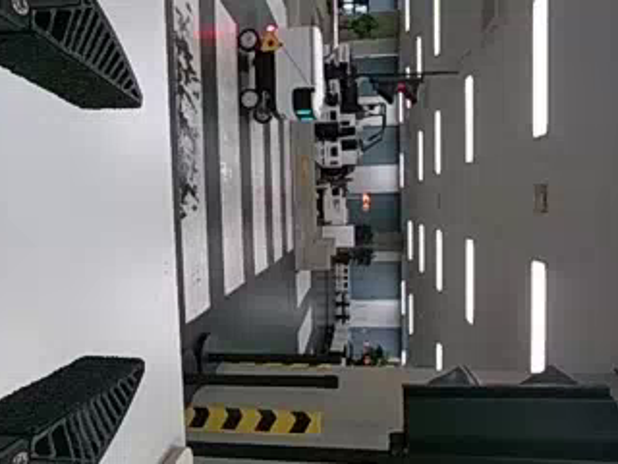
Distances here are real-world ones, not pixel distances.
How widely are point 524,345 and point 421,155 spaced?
6.761m

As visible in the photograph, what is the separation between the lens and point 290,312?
20.135 feet

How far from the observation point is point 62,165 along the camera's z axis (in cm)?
37.6

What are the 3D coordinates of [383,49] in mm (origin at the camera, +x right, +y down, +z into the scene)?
(2153, -5316, 12189)

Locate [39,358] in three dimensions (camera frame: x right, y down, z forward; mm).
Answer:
(-224, 106, 342)

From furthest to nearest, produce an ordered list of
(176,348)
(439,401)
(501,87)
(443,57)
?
(443,57) → (501,87) → (439,401) → (176,348)

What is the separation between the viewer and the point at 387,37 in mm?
12145

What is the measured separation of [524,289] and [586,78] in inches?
82.40

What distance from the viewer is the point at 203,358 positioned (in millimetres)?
2629

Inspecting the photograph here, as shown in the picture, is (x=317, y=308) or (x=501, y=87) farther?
(x=317, y=308)

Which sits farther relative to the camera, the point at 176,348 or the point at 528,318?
the point at 528,318

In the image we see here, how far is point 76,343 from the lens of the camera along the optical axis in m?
0.390

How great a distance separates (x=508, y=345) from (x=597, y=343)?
6.071ft

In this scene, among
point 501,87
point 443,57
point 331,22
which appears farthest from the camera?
point 331,22

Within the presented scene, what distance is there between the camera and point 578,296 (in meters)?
3.252

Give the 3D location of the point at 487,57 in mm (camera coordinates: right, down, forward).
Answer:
(2278, -2237, 5368)

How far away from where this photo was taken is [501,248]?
4.985 m

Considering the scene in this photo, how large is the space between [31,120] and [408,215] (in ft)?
37.657

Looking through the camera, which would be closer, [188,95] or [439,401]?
[439,401]

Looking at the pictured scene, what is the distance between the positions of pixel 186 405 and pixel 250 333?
5.107 ft

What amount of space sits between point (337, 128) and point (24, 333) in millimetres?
9156

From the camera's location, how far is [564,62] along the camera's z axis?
3.405 metres

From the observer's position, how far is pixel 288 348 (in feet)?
19.660
